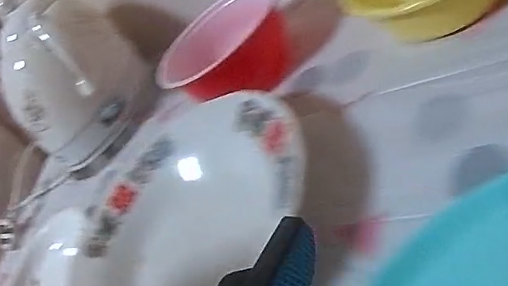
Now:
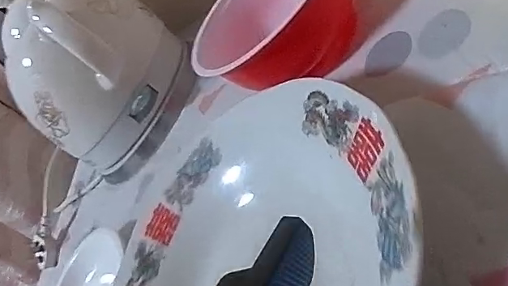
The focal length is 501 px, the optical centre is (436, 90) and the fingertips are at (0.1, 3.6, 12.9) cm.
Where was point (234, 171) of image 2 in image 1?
[185, 157]
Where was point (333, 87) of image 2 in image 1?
[262, 98]
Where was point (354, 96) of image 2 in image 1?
[272, 103]
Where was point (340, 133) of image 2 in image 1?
[262, 128]
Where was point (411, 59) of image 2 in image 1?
[321, 86]
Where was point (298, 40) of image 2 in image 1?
[240, 65]
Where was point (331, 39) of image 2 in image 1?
[265, 68]
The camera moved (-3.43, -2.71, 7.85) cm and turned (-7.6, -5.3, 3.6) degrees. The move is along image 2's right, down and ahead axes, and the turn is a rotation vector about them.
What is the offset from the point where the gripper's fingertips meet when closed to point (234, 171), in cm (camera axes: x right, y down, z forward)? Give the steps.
In image 1: (185, 157)
Lens distortion: too large to triangulate
Depth by eye ≈ 23.9 cm
Right of the camera ≈ -10.4 cm
Down from the camera ≈ 4.1 cm
Offset = (right, down, depth) - fingertips = (-10.4, 4.1, 23.9) - (0.1, 3.6, 12.9) = (-10.5, 0.5, 11.0) cm
If I closed now, would that point be between the fingertips? no
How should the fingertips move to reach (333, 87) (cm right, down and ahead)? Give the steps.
In image 1: (262, 98)
Lens distortion: small
Without the rotation = (262, 98) rotated by (7.6, 5.3, -3.6) degrees = (310, 41)
Shift in y = 41 - 87 = -46 px
Pixels from centre = 41 - 90 = -49 px
Depth = (focal length · move down - pixels from centre · move ahead) / shift = (501 · (-2.71) - (-49) · 7.85) / (-46) = (-1357.71 - (-384.65)) / (-46) = -973.06 / (-46) = 21.2 cm
Right of the camera = (x - centre x) · depth / focal length = (333 - 436) · 21.2 / 501 = -4.4 cm
Down from the camera = (y - centre y) · depth / focal length = (87 - 90) · 21.2 / 501 = -0.1 cm
Offset = (right, down, depth) - fingertips = (-4.4, -0.1, 21.2) - (0.1, 3.6, 12.9) = (-4.5, -3.7, 8.3) cm
If I closed now, would that point be between the fingertips? no
